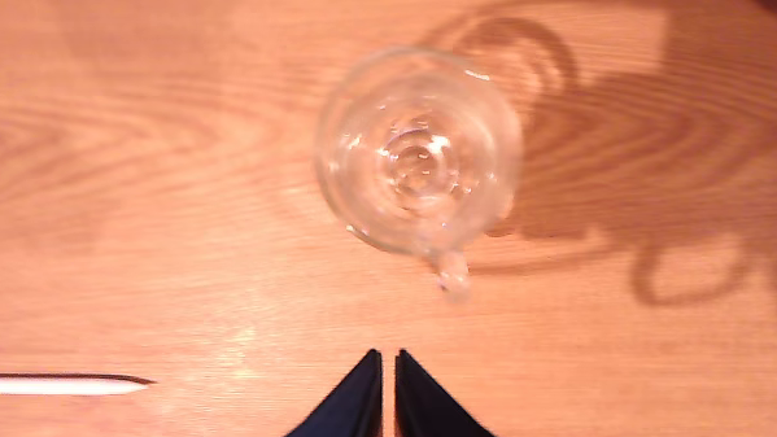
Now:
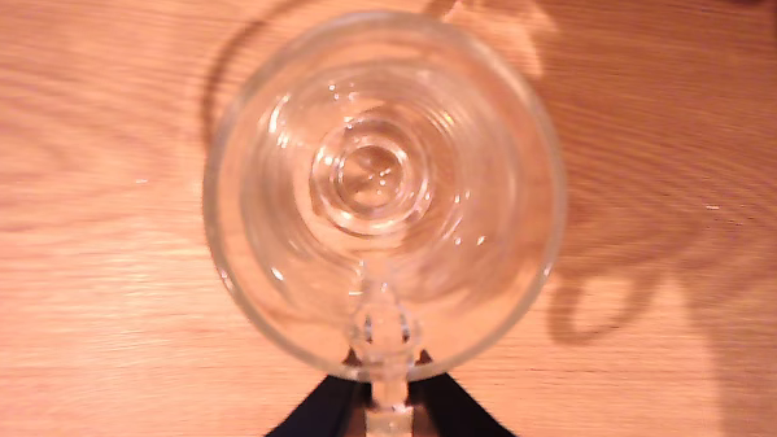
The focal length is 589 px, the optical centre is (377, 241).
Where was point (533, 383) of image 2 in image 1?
[574, 263]
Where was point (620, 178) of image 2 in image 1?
[619, 90]
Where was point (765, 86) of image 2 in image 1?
[728, 1]
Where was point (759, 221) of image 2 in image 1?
[745, 108]
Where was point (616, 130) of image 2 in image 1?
[610, 53]
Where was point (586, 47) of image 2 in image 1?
out of view
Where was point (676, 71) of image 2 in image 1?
[650, 2]
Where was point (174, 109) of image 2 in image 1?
[281, 89]
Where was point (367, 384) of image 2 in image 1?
on the gripper
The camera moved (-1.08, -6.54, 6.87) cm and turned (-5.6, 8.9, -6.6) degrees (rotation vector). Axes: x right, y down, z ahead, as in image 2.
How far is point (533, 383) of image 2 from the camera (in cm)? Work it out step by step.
Same point in image 1: (574, 263)
Lens distortion: small
With the camera's turn undone = (574, 263) rotated by (5.6, -8.9, 6.6) degrees = (476, 222)
Parallax in y = 222 - 383 = -161 px
Pixels from centre = 222 - 241 = -19 px
Depth = (focal length * move down - pixels from centre * move ahead) / parallax = (589 * (-6.54) - (-19) * 6.87) / (-161) = (-3852.06 - (-130.53)) / (-161) = -3721.53 / (-161) = 23.1 cm
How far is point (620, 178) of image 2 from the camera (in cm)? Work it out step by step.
Same point in image 1: (619, 90)
Lens distortion: small
With the camera's turn undone = (619, 90) rotated by (5.6, -8.9, 6.6) degrees = (541, 60)
Parallax in y = 60 - 178 = -118 px
Pixels from centre = 60 - 241 = -181 px
Depth = (focal length * move down - pixels from centre * move ahead) / parallax = (589 * (-6.54) - (-181) * 6.87) / (-118) = (-3852.06 - (-1243.47)) / (-118) = -2608.59 / (-118) = 22.1 cm
